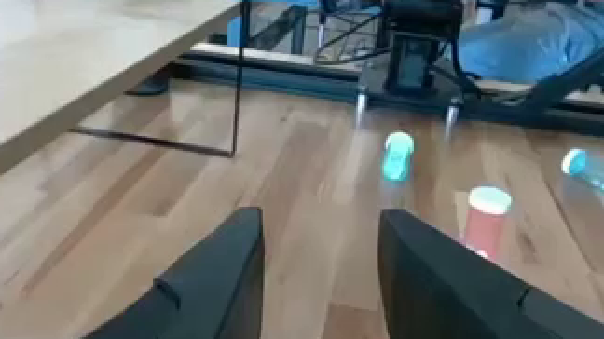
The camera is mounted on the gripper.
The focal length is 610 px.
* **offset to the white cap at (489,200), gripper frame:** Right by 130 millimeters, then down by 123 millimeters, then forward by 265 millimeters
